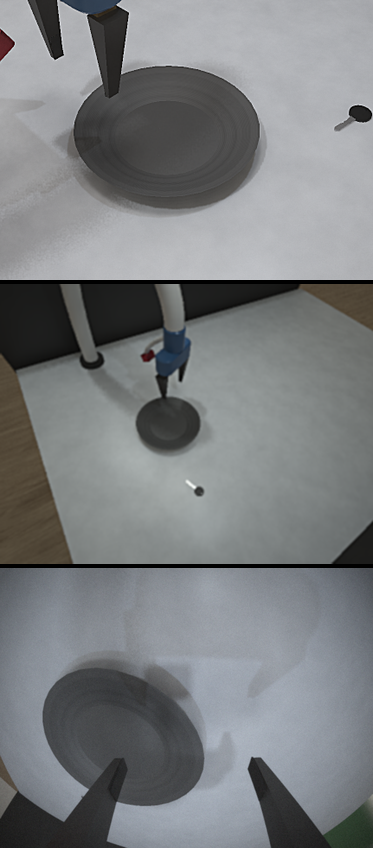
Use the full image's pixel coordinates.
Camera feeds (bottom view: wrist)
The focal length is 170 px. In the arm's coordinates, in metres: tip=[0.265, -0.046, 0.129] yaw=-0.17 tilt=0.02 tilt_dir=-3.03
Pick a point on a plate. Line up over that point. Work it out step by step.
Plate: at (127, 728)
Going straight down, the gripper lands at: (188, 728)
Gap right in the picture ~ -0.068 m
Gap up in the picture ~ -0.013 m
Picture right, in the arm's axes = (cos(yaw), sin(yaw)) = (cos(-0.17), sin(-0.17)) = (0.986, -0.169)
Picture up, in the arm's axes = (-sin(yaw), cos(yaw)) = (0.169, 0.986)
Move = gap right * picture right + gap up * picture up = -0.068 * (0.986, -0.169) + (-0.013) * (0.169, 0.986) = (-0.069, -0.001) m
New position = tip + move = (0.265, -0.046) + (-0.069, -0.001) = (0.196, -0.047) m
Length of the move = sqrt((-0.069)**2 + (-0.001)**2) = 0.069 m
Lined up to begin with (within 0.02 m)? 0.069 >= 0.02, so no
